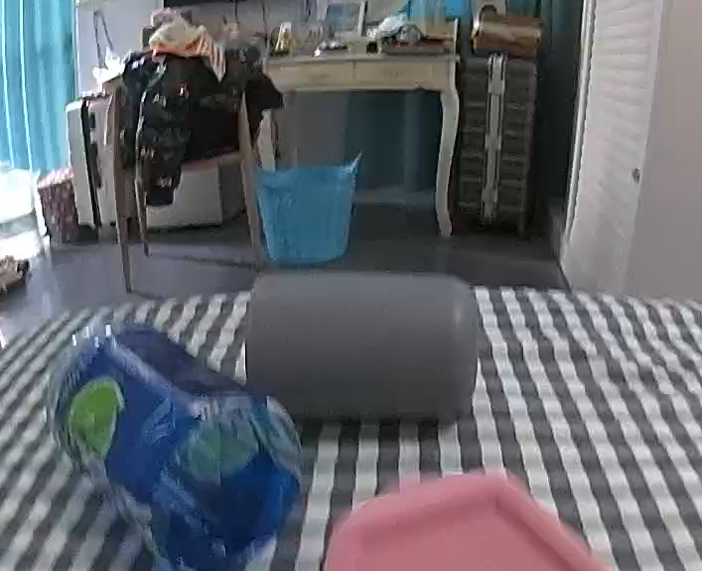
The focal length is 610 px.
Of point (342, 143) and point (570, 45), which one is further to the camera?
point (342, 143)

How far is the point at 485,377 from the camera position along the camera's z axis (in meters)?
0.329

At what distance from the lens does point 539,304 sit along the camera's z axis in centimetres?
41.1

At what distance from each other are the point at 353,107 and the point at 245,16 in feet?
2.287

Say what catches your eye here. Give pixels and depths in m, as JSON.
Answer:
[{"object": "grey cylindrical bolster", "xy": [361, 346], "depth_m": 0.266}]

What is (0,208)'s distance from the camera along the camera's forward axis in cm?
257.5

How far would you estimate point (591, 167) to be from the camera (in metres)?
1.641

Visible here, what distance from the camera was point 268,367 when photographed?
0.265 meters

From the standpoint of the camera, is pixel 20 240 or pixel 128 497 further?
pixel 20 240

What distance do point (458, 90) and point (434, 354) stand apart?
2.104 metres

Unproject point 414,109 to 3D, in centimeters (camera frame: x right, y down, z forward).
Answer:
(24.1, -75.4, 251.7)

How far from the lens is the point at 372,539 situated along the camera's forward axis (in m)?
0.093

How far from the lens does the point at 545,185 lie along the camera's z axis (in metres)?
2.335

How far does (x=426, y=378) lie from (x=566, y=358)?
121 millimetres

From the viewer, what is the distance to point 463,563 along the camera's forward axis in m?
0.089

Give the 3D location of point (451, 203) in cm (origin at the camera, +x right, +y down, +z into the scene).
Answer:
(37.9, -33.1, 237.5)

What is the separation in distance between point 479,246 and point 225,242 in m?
0.963
